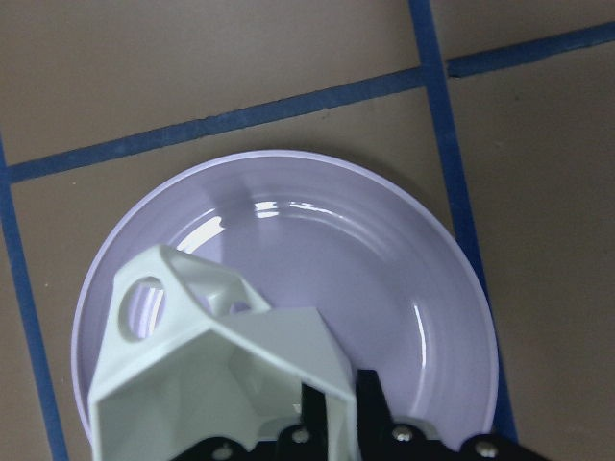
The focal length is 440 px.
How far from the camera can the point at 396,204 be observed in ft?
0.66

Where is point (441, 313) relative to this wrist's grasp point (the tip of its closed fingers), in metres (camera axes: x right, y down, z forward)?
(0.049, -0.019, 0.047)

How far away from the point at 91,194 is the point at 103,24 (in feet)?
0.29

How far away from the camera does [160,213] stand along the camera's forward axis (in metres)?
0.21

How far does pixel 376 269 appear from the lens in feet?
0.71

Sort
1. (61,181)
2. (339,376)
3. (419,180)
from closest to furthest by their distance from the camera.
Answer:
(339,376) → (419,180) → (61,181)

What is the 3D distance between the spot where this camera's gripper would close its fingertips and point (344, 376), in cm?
1.6

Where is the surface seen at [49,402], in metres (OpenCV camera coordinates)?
(-0.147, 0.097, 0.247)

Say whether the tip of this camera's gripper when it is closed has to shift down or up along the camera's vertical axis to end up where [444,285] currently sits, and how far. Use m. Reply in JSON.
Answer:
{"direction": "up", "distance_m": 0.033}

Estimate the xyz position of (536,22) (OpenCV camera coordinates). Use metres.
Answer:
(0.106, -0.098, 0.209)

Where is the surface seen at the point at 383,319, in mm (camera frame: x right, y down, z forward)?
(35, 44, 217)

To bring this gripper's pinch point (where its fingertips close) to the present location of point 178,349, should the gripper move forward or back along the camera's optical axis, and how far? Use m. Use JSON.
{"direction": "back", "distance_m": 0.022}

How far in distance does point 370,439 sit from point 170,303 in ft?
0.24

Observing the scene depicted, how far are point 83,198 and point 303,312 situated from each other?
0.14 metres

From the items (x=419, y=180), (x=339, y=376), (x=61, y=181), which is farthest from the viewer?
(x=61, y=181)

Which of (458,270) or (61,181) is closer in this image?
(458,270)

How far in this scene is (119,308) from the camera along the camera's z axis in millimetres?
147

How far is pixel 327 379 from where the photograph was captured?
5.45 inches

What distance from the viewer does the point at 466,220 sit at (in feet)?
0.71

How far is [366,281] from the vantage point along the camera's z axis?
0.713 feet

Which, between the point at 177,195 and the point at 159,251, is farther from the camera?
the point at 177,195

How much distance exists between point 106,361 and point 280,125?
0.449 ft

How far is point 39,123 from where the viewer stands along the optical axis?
23.9 cm

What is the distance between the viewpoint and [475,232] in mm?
216

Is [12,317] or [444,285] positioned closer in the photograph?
[444,285]

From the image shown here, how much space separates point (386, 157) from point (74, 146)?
16.5 cm

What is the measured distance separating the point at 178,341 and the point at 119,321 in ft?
0.08
